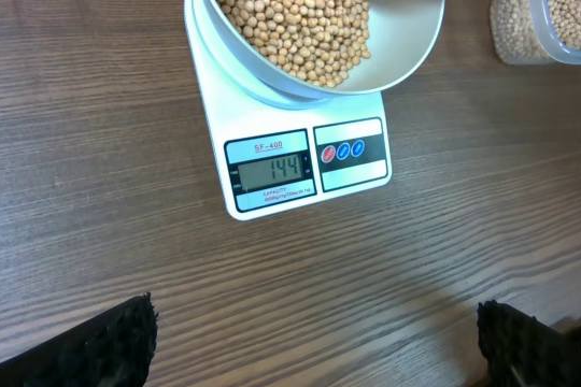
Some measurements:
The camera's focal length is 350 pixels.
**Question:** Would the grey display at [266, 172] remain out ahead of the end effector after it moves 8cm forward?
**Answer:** Yes.

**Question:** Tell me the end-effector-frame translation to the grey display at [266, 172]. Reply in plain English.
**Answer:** In gripper coordinates, the offset from the fingertips to the grey display at [266, 172] is 4.6cm to the left, 3.3cm down and 18.2cm forward.

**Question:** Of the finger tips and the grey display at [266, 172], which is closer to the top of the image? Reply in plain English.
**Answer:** The grey display at [266, 172] is nearer the top of the image than the finger tips.

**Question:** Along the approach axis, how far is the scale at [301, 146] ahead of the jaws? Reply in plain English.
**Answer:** I'd say 20.0cm.

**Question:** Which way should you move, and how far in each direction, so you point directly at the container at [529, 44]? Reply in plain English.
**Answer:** 21.2cm to the right and 5.4cm up should do it.

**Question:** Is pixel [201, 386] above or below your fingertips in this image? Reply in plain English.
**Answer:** Pixel [201, 386] appears below the fingertips in the image.

